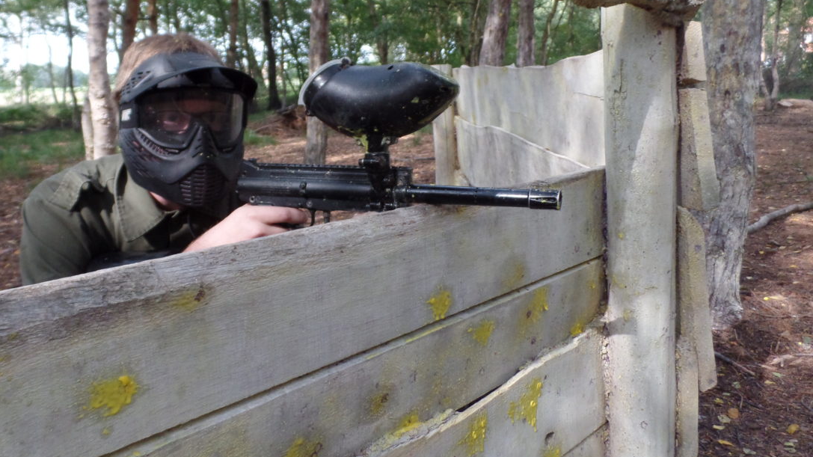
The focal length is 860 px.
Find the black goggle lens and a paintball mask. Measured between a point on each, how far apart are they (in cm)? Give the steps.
Black goggle lens: at (190, 113), depth ≈ 157.4 cm
Paintball mask: at (184, 127), depth ≈ 156.1 cm
Difference across the image ≈ 2.9 cm
Depth difference = 157.4 - 156.1 = 1.3 cm
Total distance = √(difference across the image² + depth difference²) = √(2.9² + 1.3²) = 3.2 cm
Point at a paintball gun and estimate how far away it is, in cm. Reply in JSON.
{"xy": [375, 130], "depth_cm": 120.2}
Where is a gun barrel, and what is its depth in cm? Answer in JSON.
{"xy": [479, 197], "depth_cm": 113.4}
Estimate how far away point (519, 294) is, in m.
1.324
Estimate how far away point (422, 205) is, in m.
1.204
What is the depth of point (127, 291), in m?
0.924
